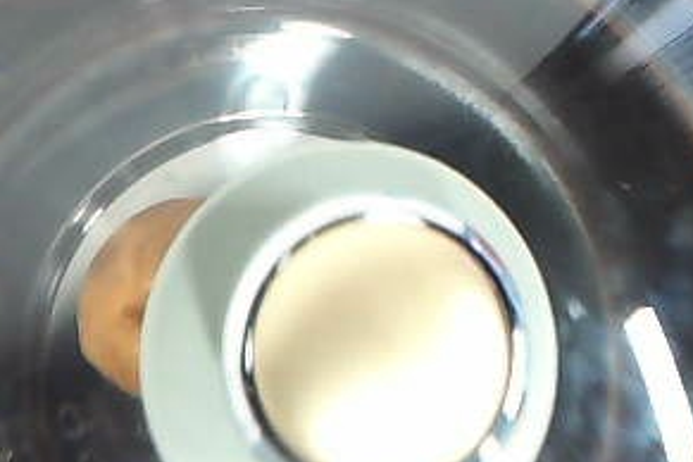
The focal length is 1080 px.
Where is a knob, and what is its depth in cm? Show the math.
Position in the image: (351, 358)
Opposite edges: (303, 460), (461, 245)
Size in pixels = √((461 - 303)² + (460 - 245)²) = 267 px
True size ≈ 3.9 cm
Distance = focal length · true size / size in pixels = 1080 · 3.9 / 267 = 15.8 cm
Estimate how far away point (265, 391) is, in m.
0.16
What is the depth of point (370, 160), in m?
0.18
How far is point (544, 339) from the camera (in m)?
0.19
